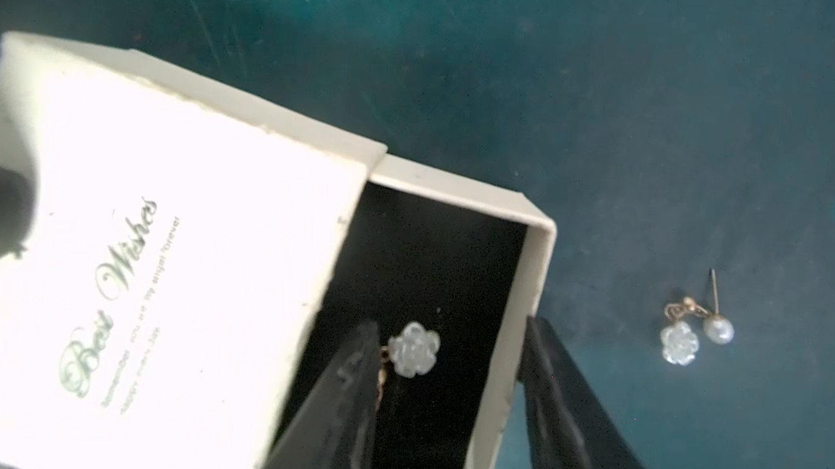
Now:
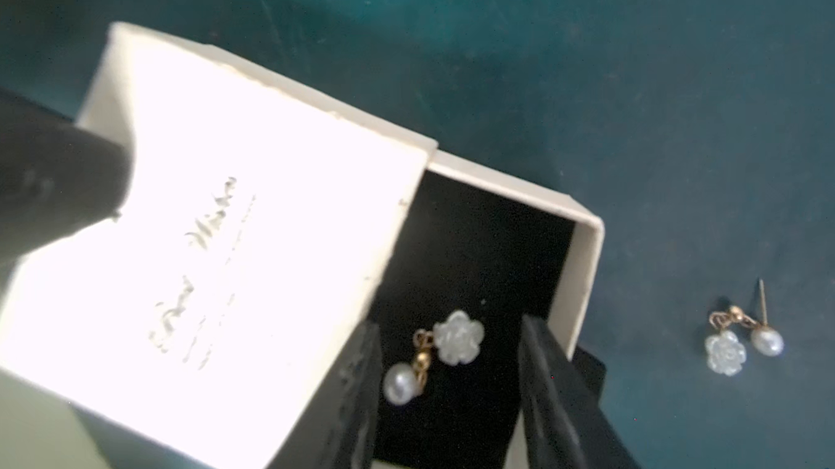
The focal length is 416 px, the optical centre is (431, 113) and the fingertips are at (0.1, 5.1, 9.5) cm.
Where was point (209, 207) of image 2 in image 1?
[125, 234]
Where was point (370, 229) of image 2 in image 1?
[306, 253]
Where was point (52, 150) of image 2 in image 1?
out of view
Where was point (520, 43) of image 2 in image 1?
[471, 40]
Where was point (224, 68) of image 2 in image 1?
[136, 81]
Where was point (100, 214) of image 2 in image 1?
out of view
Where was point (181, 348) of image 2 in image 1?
[100, 390]
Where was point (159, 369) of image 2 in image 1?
[78, 415]
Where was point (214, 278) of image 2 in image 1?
[136, 312]
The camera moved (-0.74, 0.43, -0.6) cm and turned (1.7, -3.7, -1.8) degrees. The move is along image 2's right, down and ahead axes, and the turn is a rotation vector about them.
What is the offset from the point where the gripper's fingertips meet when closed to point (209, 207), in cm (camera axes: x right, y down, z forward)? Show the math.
In image 1: (125, 234)
Lens distortion: small
With the camera's turn undone = (125, 234) rotated by (-1.7, 3.7, 1.8) degrees = (159, 233)
Disparity in x = 159 - 209 = -50 px
Pixels from centre = 159 - 431 = -272 px
Depth = (focal length * move right - pixels from centre * move ahead) / disparity = (416 * (-0.74) - (-272) * (-0.6)) / (-50) = (-307.84 - 163.2) / (-50) = -471.04 / (-50) = 9.4 cm
Right of the camera = (x - centre x) * depth / focal length = (209 - 431) * 9.4 / 416 = -5.0 cm
Down from the camera = (y - centre y) * depth / focal length = (207 - 113) * 9.4 / 416 = 2.1 cm
From the fingertips = (right, down, depth) - fingertips = (-5.0, 2.1, 9.4) - (0.1, 5.1, 9.5) = (-5.1, -3.0, -0.1) cm
Is that point where the fingertips would close? no
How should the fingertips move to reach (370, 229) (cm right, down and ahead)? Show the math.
In image 1: (306, 253)
Lens distortion: small
With the camera's turn undone = (306, 253) rotated by (-1.7, 3.7, 1.8) degrees = (329, 261)
Disparity in x = 329 - 370 = -41 px
Pixels from centre = 329 - 431 = -102 px
Depth = (focal length * move right - pixels from centre * move ahead) / disparity = (416 * (-0.74) - (-102) * (-0.6)) / (-41) = (-307.84 - 61.2) / (-41) = -369.04 / (-41) = 9.0 cm
Right of the camera ≈ -1.3 cm
Down from the camera ≈ 2.3 cm
From the fingertips = (right, down, depth) - fingertips = (-1.3, 2.3, 9.0) - (0.1, 5.1, 9.5) = (-1.4, -2.8, -0.5) cm
Is that point where the fingertips would close? no
